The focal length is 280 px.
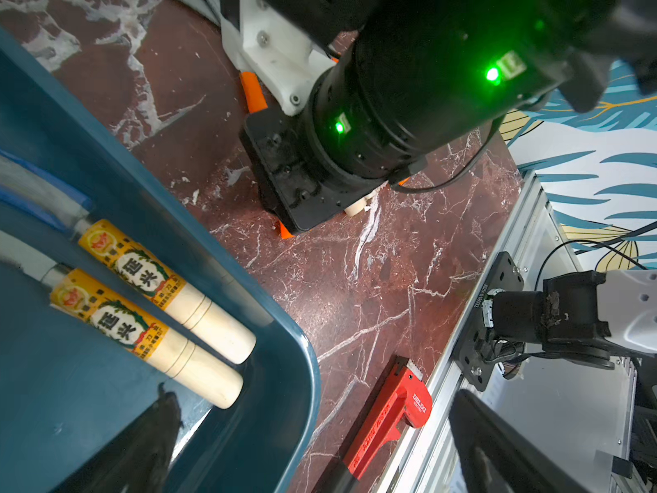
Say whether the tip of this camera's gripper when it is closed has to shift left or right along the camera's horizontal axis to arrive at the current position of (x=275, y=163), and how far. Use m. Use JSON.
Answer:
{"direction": "left", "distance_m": 0.025}

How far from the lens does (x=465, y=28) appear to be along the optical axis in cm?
7.6

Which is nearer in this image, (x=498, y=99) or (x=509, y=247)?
(x=498, y=99)

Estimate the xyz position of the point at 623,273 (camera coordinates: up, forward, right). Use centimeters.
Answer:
(-2.6, 29.5, 29.8)

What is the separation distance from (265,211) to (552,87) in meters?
0.203

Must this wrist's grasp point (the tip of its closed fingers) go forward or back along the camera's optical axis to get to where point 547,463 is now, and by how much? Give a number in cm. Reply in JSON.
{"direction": "back", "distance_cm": 2.9}

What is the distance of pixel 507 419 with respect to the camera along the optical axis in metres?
0.408

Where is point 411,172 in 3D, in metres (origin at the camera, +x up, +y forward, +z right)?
(0.033, 0.132, 0.039)

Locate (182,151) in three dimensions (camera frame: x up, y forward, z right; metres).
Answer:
(0.071, 0.213, -0.117)

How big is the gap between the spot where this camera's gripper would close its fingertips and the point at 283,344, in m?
0.096

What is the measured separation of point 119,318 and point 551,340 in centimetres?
41.5

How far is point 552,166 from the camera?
21.40 inches

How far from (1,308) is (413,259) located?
35.3cm

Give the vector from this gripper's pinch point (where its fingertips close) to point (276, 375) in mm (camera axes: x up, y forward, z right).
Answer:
(-39, 106, -34)

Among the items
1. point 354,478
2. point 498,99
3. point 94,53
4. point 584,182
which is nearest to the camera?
point 498,99

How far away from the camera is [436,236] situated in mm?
379

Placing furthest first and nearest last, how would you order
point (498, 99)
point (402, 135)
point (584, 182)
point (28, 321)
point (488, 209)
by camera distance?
point (584, 182) > point (488, 209) > point (28, 321) > point (402, 135) > point (498, 99)

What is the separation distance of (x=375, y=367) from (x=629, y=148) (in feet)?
1.750

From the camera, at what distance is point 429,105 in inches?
3.69

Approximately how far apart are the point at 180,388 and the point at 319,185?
0.164m

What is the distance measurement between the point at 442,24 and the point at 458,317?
365mm

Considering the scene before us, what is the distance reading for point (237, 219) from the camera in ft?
0.761

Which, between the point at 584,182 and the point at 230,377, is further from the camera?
the point at 584,182

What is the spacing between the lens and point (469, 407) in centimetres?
8.7

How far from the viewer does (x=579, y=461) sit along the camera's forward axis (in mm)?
503

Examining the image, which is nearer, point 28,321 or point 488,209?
point 28,321

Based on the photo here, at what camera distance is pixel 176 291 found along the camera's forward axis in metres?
0.177
